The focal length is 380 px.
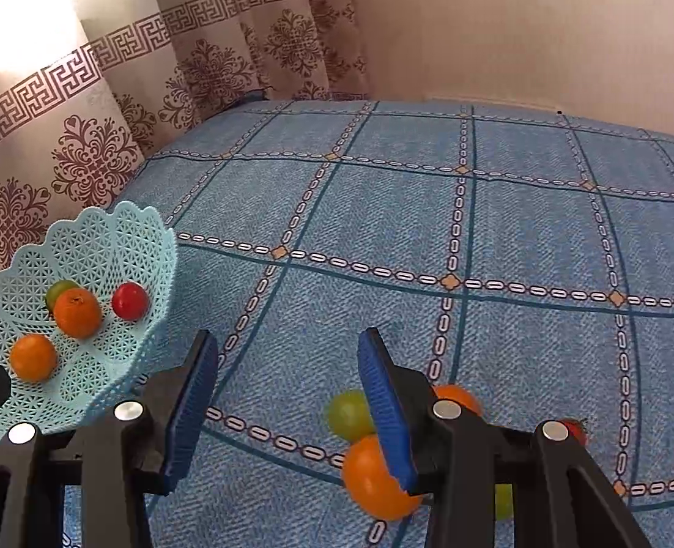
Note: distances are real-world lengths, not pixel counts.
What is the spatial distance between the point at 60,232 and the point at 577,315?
41.7cm

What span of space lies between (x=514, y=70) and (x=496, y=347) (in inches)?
37.41

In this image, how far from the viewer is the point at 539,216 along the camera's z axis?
0.897 feet

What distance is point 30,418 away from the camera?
18.5cm

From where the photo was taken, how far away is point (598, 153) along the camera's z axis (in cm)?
32.0

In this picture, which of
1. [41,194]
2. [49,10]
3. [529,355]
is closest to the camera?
[529,355]

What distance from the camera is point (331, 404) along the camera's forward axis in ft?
0.603

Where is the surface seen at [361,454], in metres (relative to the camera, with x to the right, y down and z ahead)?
(0.013, 0.081, 0.156)

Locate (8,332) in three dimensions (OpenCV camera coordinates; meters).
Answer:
(-0.278, 0.059, 0.231)

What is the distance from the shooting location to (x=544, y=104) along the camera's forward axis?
873 mm

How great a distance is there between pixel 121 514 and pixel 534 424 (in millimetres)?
198

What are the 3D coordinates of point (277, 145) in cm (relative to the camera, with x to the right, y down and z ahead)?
(-6.4, -14.2, 39.6)

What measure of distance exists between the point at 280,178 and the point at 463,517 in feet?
1.083

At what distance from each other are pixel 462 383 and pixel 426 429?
136 millimetres

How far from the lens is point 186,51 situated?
19.77 inches

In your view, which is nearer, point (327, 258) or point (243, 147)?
point (327, 258)

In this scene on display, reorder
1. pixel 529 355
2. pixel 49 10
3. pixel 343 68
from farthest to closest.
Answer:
1. pixel 343 68
2. pixel 49 10
3. pixel 529 355

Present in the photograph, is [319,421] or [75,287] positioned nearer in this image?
[319,421]

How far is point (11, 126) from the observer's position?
295 millimetres

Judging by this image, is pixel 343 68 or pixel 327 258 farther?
pixel 343 68

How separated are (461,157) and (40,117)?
46.4cm

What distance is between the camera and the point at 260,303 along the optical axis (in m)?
0.258

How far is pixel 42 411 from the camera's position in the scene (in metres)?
0.197
